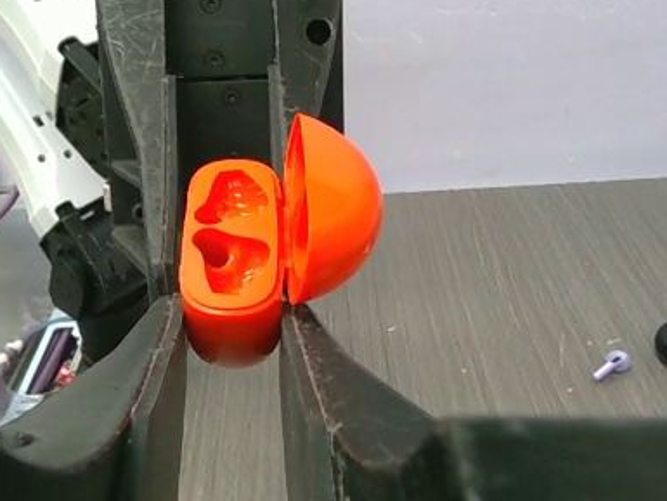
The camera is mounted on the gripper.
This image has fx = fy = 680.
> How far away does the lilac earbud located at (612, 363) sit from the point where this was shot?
About 515 mm.
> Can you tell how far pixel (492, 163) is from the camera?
About 792 mm.
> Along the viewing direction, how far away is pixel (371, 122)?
About 761 mm.
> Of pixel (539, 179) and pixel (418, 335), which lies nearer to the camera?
Pixel (418, 335).
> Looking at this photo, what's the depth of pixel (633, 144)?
About 786 mm.
